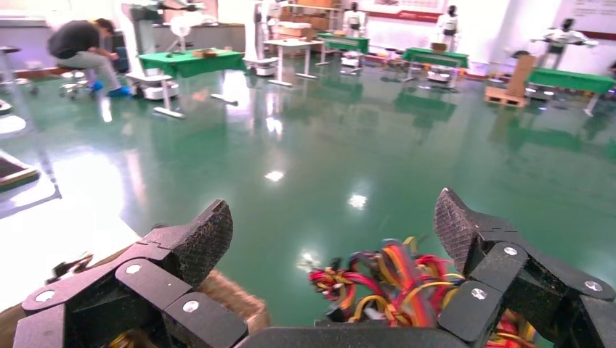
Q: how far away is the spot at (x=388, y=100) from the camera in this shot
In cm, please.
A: It's about 499.0 centimeters away.
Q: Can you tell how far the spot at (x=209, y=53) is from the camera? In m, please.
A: The spot at (x=209, y=53) sits about 3.656 meters away.
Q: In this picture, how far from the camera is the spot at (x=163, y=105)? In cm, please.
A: I'd say 404.4 centimeters.
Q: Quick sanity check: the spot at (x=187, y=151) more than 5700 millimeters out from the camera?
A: no
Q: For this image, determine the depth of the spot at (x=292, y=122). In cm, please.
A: Roughly 378.9 centimeters.
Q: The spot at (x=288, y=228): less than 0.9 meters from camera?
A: no
